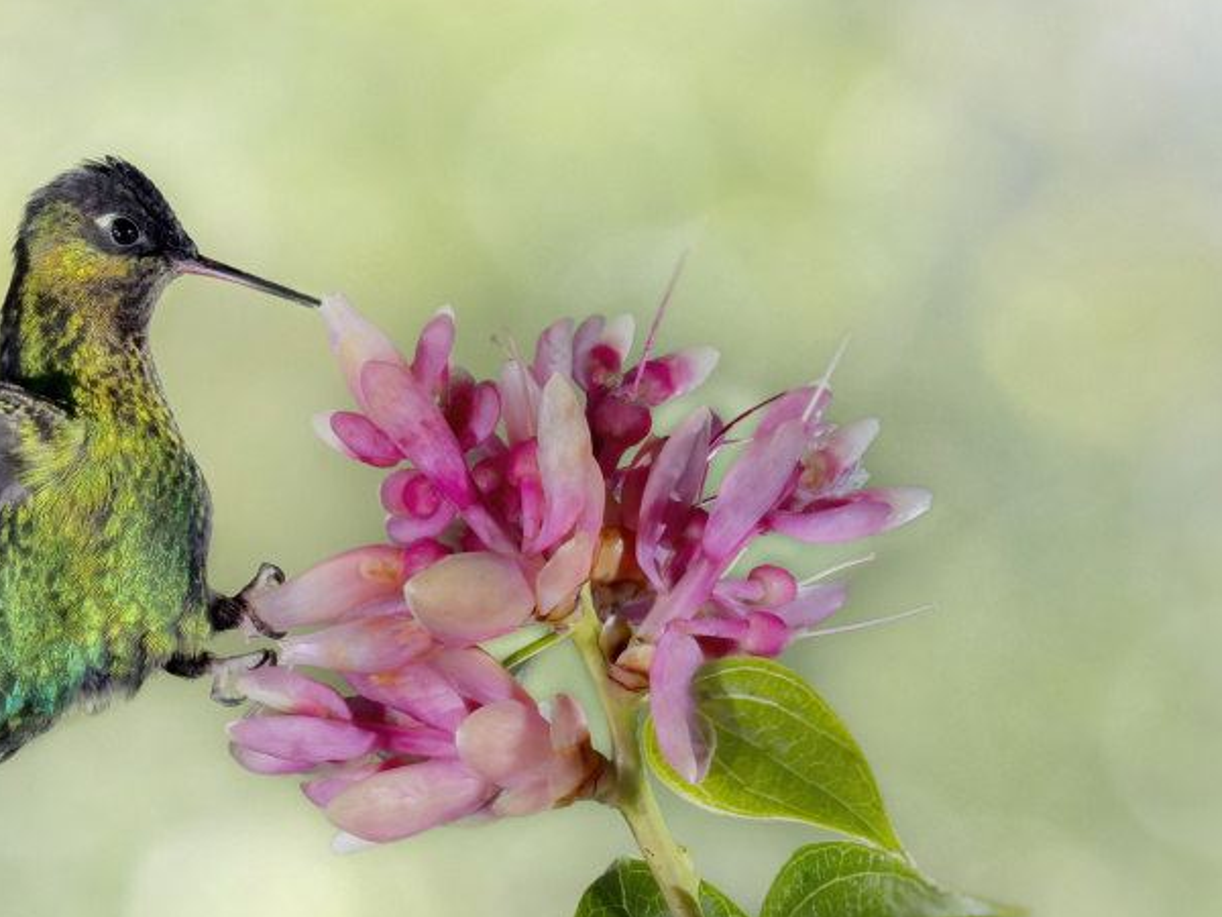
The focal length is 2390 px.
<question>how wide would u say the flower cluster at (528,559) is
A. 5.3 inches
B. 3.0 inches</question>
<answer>B</answer>
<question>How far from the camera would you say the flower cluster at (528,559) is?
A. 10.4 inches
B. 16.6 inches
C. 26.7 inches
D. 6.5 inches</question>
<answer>A</answer>
